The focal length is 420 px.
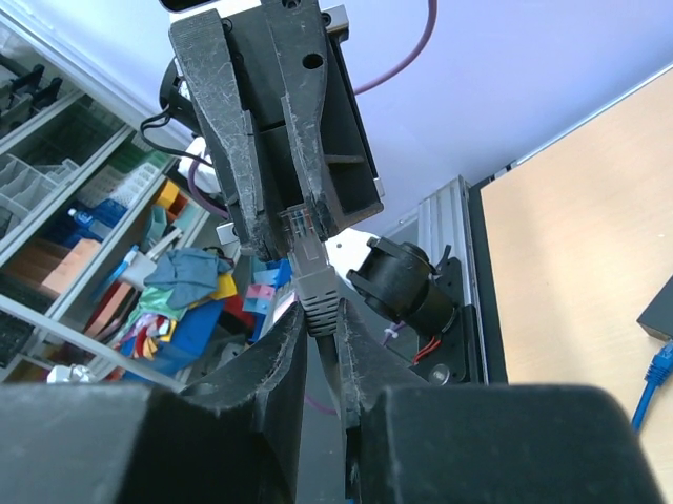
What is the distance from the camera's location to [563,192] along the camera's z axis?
50.8cm

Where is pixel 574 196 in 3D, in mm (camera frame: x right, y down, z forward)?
(280, -69, 489)

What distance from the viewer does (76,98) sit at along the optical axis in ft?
5.12

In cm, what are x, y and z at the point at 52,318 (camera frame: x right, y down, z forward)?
(-93.4, 20.8, 134.0)

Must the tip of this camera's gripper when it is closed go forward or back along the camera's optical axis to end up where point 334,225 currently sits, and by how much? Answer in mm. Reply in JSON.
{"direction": "back", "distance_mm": 31}

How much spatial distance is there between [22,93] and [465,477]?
1.92 m

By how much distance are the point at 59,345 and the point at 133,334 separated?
0.28 m

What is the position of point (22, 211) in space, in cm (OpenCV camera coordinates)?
(-107.5, -14.8, 139.7)

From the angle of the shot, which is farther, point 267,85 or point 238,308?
point 238,308

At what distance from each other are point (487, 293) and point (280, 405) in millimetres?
475

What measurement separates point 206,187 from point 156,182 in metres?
1.37

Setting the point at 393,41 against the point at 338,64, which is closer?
the point at 338,64

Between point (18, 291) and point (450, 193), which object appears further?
point (18, 291)

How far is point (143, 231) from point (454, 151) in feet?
4.66

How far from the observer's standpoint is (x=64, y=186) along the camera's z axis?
4.859 ft

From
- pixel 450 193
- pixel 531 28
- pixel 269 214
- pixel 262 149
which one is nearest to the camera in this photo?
pixel 269 214

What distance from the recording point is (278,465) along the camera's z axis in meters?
0.07

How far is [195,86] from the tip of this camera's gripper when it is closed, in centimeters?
9.4

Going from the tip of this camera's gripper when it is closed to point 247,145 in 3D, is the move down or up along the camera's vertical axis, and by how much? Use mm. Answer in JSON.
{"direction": "up", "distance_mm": 54}

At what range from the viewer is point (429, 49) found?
59.0 centimetres

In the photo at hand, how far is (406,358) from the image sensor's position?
555 millimetres

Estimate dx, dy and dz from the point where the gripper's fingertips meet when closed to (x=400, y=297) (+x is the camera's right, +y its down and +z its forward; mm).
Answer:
(73, 28, 309)

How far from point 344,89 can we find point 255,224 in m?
0.09

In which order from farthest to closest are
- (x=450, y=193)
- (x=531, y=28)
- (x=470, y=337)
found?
(x=450, y=193), (x=531, y=28), (x=470, y=337)

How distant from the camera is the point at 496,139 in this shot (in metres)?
0.67

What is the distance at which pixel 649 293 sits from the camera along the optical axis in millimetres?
362

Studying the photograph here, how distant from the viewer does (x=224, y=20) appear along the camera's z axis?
6.41 inches
